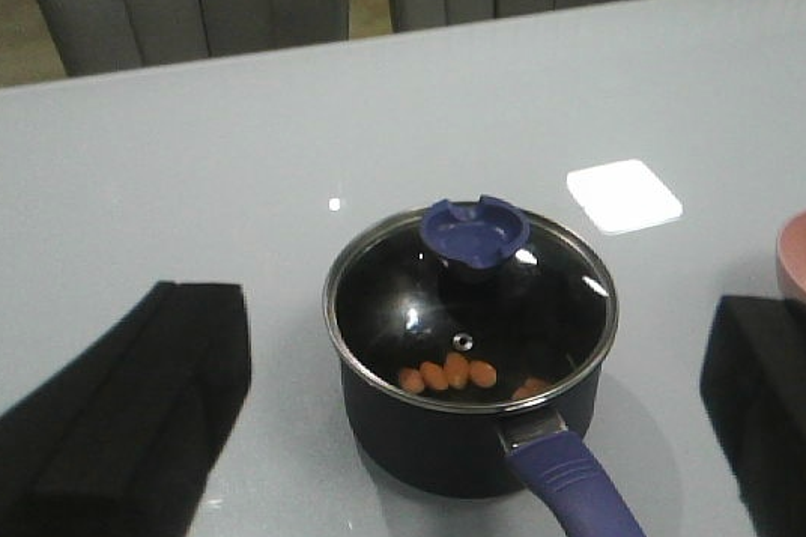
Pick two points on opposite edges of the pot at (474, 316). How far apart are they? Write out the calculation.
Real size ≈ 15.0 cm
Opposite edges: (348, 416), (597, 375)
Size in the image = √((597 − 348)² + (416 − 375)²) = 252 px
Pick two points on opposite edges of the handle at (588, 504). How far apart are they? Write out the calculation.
Real size ≈ 2.9 cm
Opposite edges: (562, 525), (614, 486)
Size in the image = √((614 − 562)² + (525 − 486)²) = 65 px
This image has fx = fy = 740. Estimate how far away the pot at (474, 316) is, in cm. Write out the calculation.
Distance = focal length × real size / size in the image = 740 × 15.0 / 252 = 44.0 cm
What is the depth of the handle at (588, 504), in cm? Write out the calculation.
Distance = focal length × real size / size in the image = 740 × 2.9 / 65 = 33.0 cm
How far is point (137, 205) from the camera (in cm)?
63.9
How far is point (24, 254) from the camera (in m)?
0.58
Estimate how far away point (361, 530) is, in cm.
40.7
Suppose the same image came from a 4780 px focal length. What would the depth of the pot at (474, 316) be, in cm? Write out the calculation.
Distance = focal length × real size / size in the image = 4780 × 15.0 / 252 = 284.5 cm
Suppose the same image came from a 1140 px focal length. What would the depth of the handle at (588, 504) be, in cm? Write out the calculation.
Distance = focal length × real size / size in the image = 1140 × 2.9 / 65 = 50.9 cm
